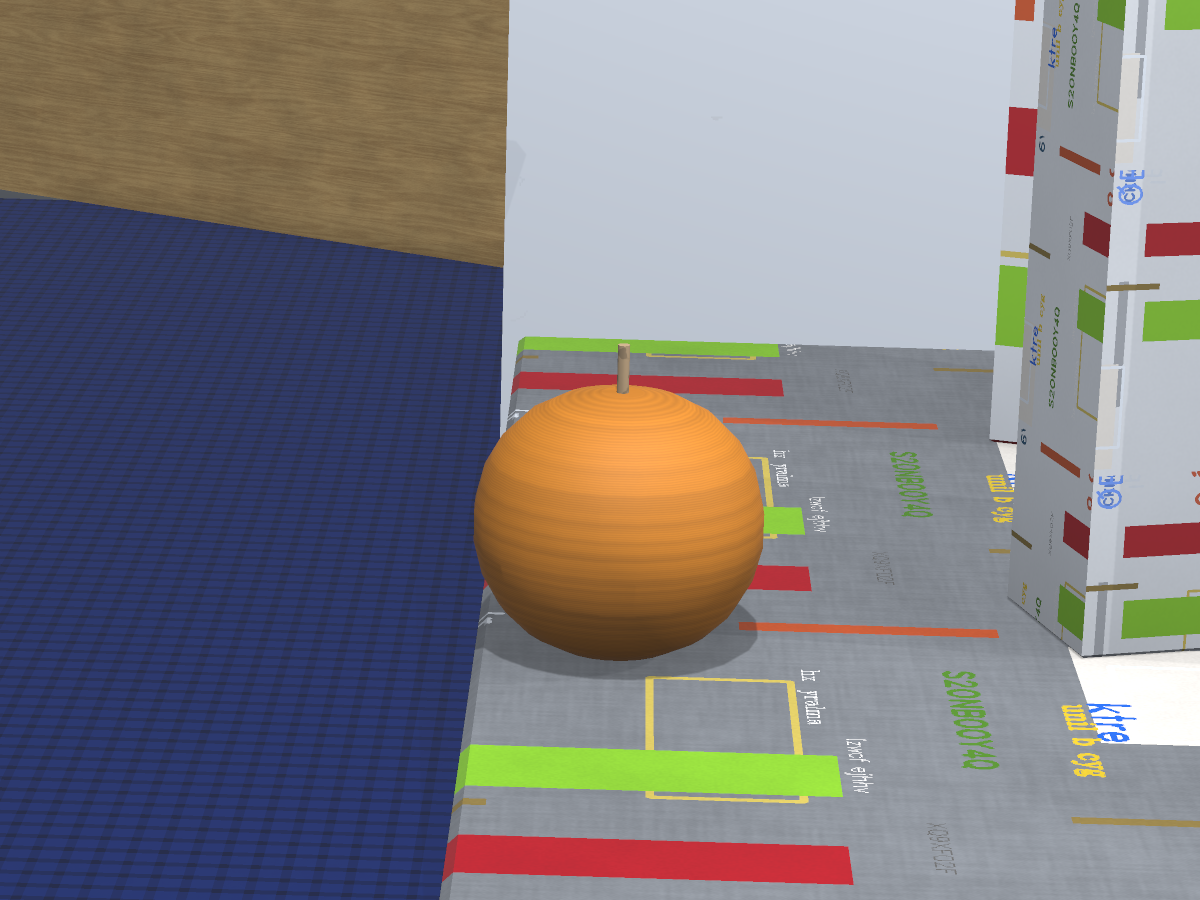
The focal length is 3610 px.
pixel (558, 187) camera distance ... 46 in
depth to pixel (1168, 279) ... 29 in
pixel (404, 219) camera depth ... 196 in
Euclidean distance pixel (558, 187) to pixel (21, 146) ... 165 in
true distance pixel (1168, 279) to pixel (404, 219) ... 167 in
